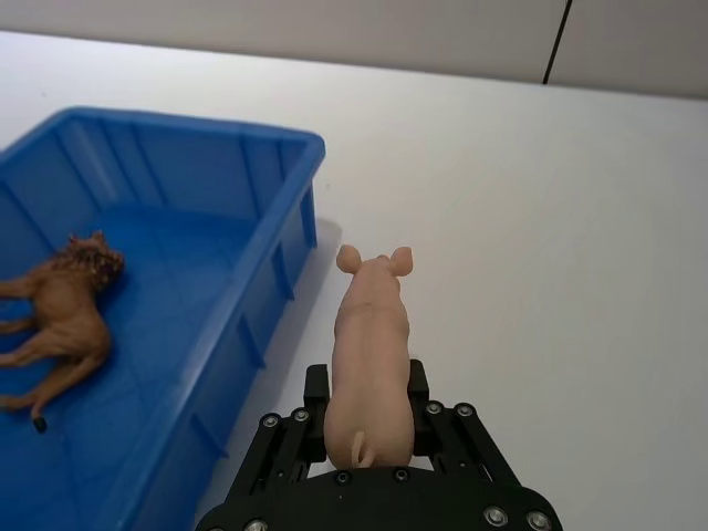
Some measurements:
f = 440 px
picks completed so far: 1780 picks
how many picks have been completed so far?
1780 picks have been completed so far.
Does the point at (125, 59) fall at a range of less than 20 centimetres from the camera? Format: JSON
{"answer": false}
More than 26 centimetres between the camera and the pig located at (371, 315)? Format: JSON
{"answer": false}
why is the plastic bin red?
it's not red, it's blue.
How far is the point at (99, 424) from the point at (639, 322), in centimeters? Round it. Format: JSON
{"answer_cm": 30}
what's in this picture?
a black gripper is holding a toy pig on a white surface next to a blue plastic bin with a toy lion lying in it.
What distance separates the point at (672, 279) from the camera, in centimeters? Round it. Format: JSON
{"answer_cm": 27}
